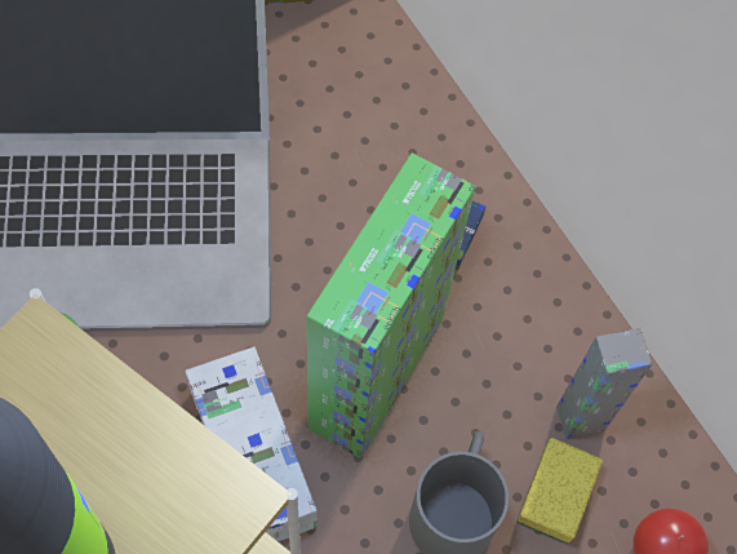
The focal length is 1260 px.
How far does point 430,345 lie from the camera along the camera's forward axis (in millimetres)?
1353

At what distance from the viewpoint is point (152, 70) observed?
1.38 metres

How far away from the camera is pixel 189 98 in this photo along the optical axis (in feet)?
4.59

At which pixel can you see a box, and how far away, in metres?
(603, 382), 1.152 metres

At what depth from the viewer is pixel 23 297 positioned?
1.34 meters

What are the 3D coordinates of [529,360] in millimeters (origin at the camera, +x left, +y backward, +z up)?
(-174, -1350, -90)

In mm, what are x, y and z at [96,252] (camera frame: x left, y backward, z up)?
(293, -1369, 26)

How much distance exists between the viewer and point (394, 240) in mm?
1055

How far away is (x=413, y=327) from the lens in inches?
45.88

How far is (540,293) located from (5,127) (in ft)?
2.02

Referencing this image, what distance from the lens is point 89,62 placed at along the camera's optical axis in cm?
136.7

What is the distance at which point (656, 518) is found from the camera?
1.23 metres

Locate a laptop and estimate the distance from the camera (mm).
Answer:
(107,141), 1425 mm
